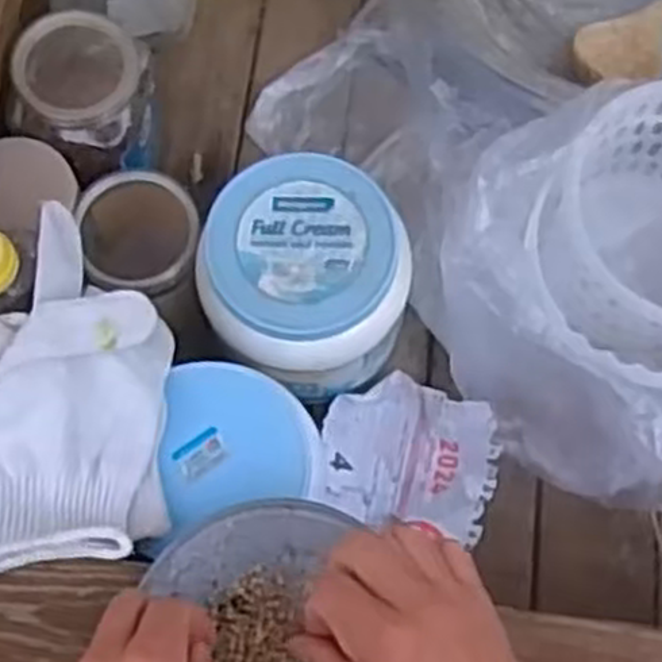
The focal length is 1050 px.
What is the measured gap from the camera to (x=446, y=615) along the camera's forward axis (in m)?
0.47

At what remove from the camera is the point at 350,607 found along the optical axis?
1.557ft

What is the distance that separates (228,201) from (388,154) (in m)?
0.21

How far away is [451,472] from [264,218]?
0.24 meters

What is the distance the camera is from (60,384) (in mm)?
569

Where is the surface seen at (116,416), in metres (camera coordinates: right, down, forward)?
(-0.118, 0.047, 0.578)

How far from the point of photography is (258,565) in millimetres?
544

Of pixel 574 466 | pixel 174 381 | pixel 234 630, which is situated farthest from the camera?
pixel 574 466

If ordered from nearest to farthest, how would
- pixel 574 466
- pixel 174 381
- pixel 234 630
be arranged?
1. pixel 234 630
2. pixel 174 381
3. pixel 574 466

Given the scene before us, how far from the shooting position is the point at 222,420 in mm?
608

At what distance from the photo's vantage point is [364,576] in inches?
19.44

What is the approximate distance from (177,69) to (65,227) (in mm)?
292

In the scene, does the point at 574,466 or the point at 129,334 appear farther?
the point at 574,466

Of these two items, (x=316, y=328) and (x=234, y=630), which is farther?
(x=316, y=328)

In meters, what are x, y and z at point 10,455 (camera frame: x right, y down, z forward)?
(-0.175, 0.067, 0.572)

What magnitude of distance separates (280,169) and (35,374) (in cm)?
20.0

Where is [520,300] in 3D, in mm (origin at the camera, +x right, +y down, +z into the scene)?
(117, -19, 648)

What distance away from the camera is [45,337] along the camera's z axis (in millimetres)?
564

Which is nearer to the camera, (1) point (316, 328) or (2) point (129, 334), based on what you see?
(2) point (129, 334)

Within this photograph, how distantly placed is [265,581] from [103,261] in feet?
1.07

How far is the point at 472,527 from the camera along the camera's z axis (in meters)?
0.71

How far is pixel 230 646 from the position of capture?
1.743 feet

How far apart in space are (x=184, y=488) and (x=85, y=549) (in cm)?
6.8
